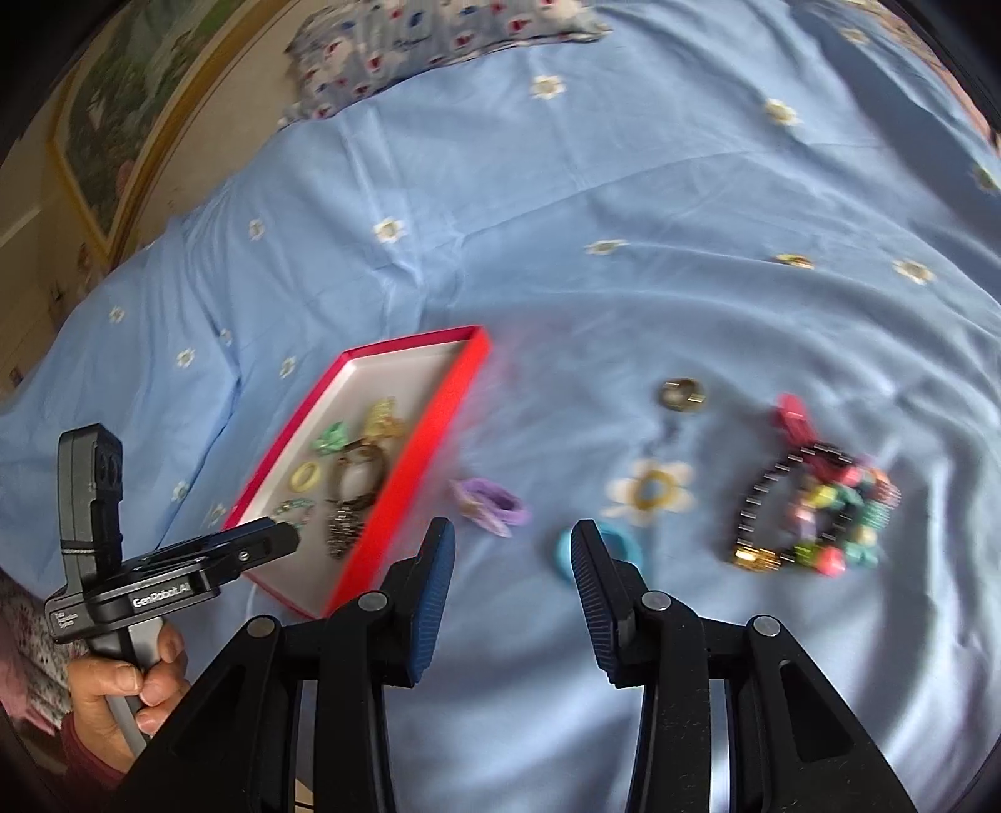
**If the arm on the image's left takes whichever of the two is further left, which does it take, the red clip or the purple bow? Format: JSON**
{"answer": "the purple bow"}

**If this photo were printed on clear film and viewed from the back, would the purple bow be on the right or left of the red clip? Format: JSON**
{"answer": "right"}

